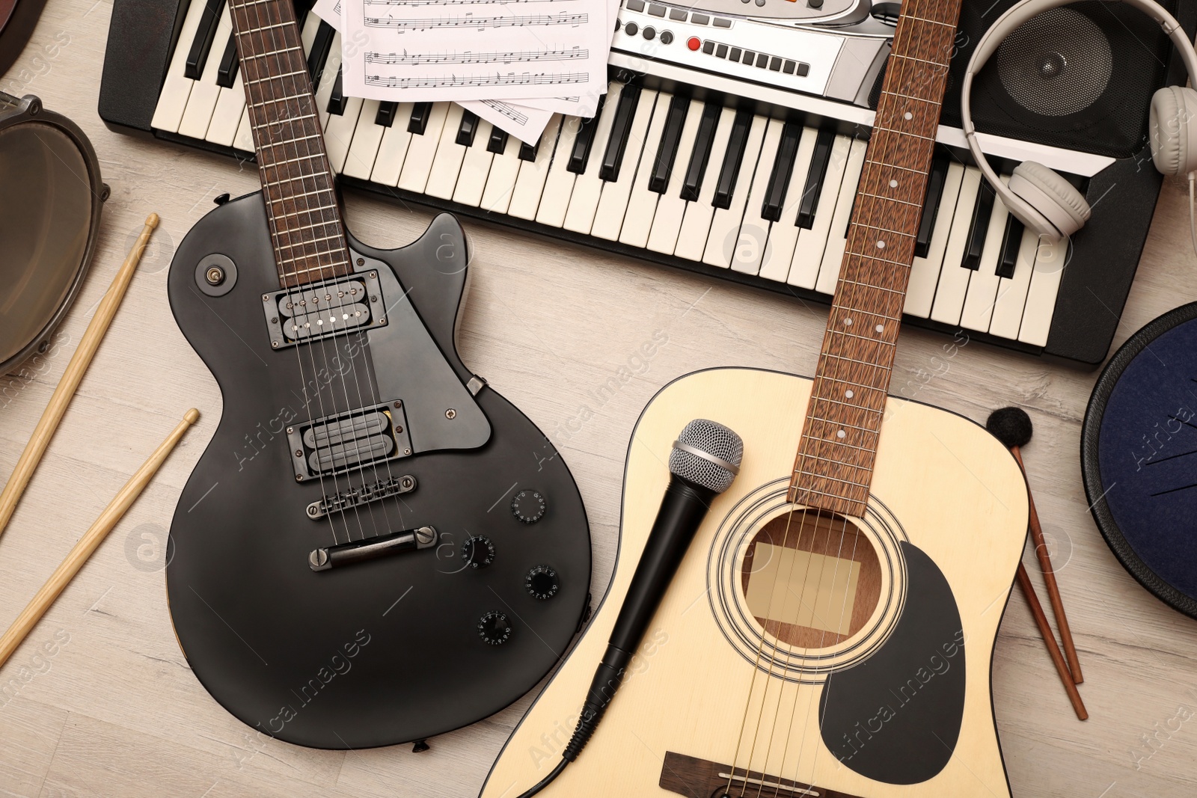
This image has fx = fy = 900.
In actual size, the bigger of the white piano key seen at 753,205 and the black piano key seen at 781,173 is the white piano key.
